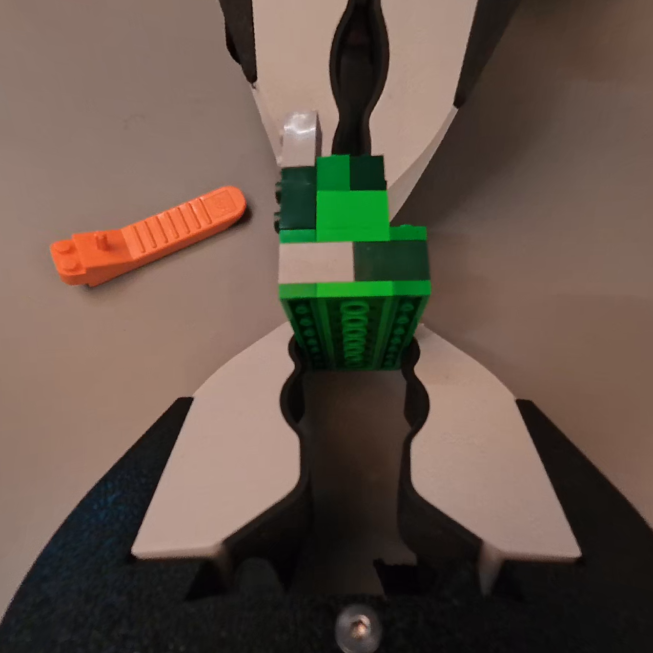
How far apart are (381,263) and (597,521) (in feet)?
0.203

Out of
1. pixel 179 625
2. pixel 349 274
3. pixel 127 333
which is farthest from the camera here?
pixel 127 333

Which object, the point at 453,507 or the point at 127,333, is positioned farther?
the point at 127,333

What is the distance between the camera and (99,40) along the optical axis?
0.204 metres

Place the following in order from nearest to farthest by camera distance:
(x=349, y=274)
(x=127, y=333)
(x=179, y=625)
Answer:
(x=179, y=625)
(x=349, y=274)
(x=127, y=333)

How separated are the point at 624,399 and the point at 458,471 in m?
0.101

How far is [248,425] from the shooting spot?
0.281ft

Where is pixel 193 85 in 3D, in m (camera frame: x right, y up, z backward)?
(-0.059, 0.108, -0.192)

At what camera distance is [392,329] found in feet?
0.334

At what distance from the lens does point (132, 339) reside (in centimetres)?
15.1

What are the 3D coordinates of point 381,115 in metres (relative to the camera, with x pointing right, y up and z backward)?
(0.017, 0.062, -0.120)

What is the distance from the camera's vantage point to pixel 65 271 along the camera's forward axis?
0.489ft

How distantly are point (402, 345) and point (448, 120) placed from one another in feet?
0.227

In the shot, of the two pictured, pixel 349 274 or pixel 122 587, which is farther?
pixel 349 274

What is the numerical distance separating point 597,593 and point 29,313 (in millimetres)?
189

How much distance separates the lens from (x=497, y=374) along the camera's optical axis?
0.138m

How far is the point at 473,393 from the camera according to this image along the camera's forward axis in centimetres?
9.2

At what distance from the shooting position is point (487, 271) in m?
0.152

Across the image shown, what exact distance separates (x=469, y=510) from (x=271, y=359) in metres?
0.064

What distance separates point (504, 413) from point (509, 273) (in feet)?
0.273

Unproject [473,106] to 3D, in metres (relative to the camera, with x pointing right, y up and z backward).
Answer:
(0.067, 0.098, -0.180)

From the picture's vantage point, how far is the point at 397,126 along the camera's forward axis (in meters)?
0.121
